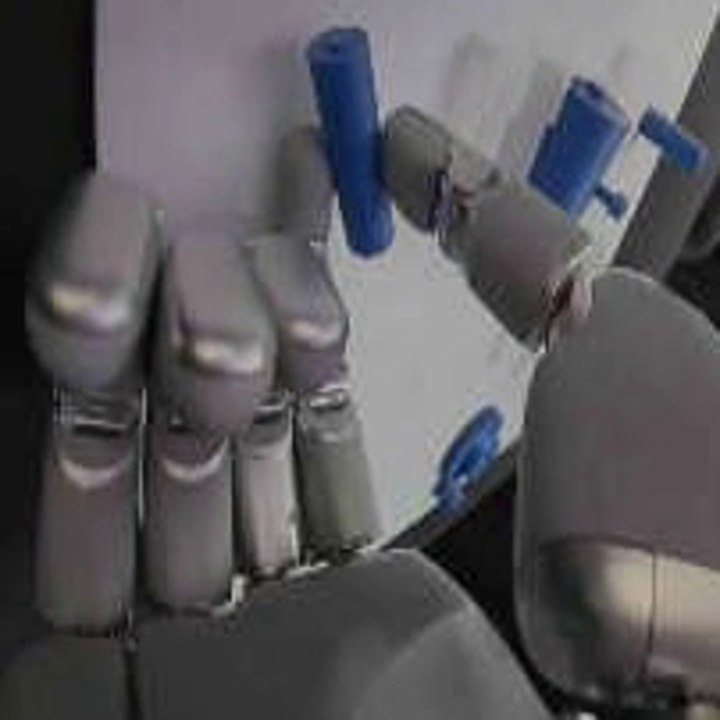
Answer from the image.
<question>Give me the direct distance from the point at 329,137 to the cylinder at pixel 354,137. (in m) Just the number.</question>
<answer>0.006</answer>
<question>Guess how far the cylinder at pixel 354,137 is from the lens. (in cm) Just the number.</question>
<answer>10.8</answer>
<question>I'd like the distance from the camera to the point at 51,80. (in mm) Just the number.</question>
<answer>77</answer>
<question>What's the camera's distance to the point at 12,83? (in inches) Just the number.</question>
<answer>2.9</answer>
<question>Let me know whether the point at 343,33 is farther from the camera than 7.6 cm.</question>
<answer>yes</answer>
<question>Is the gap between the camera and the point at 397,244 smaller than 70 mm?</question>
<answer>no</answer>
